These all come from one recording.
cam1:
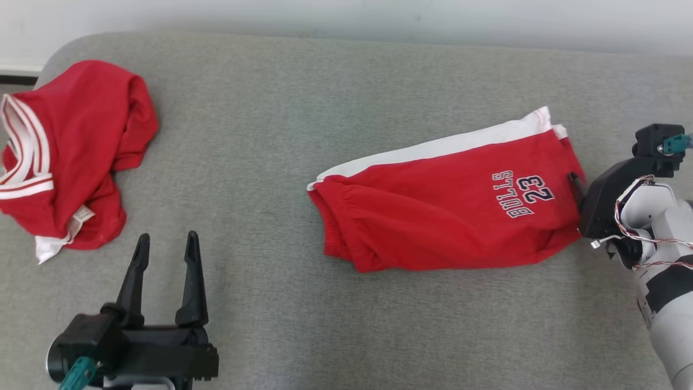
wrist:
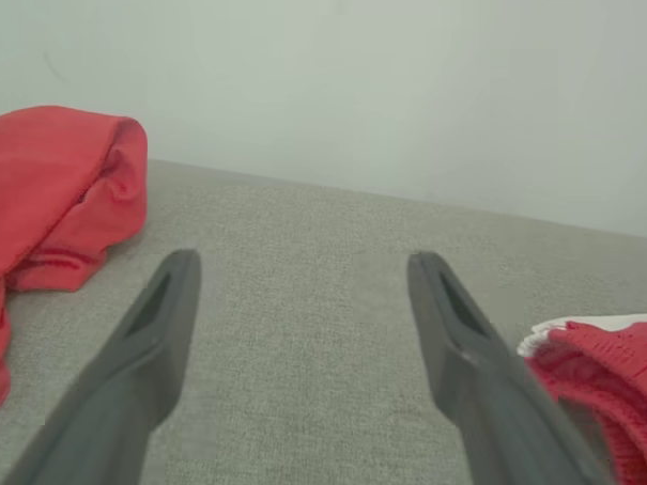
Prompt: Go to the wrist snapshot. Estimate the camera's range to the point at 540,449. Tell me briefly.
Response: Its depth is about 0.066 m.

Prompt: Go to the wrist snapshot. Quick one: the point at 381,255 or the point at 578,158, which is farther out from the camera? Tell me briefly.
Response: The point at 578,158 sits farther back.

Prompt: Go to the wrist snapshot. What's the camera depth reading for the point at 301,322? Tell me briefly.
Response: Around 0.273 m.

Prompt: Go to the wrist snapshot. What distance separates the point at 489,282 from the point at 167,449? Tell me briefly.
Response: I get 0.221 m.

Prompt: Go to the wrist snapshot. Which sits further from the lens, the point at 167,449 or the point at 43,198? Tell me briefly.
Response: That's the point at 43,198.

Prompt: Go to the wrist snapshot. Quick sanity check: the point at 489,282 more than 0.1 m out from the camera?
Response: Yes

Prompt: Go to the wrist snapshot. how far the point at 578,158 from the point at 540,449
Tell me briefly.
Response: Around 0.626 m.

